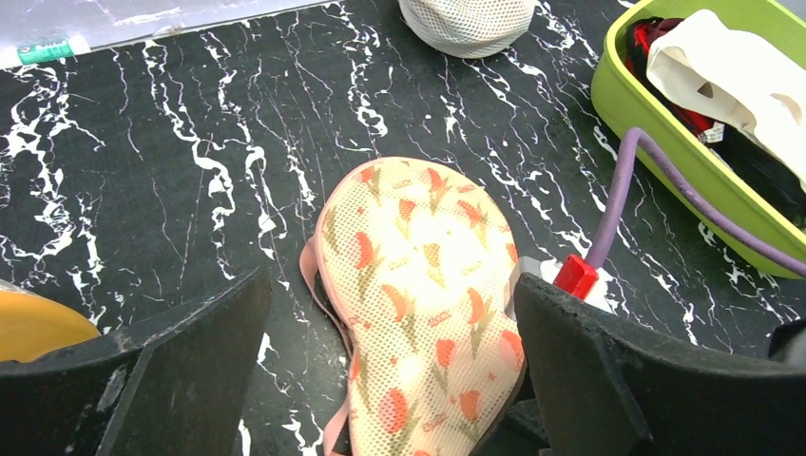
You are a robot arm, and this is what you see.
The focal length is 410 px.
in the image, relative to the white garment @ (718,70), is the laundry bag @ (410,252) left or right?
Left
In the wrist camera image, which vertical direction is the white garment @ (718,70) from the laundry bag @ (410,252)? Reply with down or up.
Up
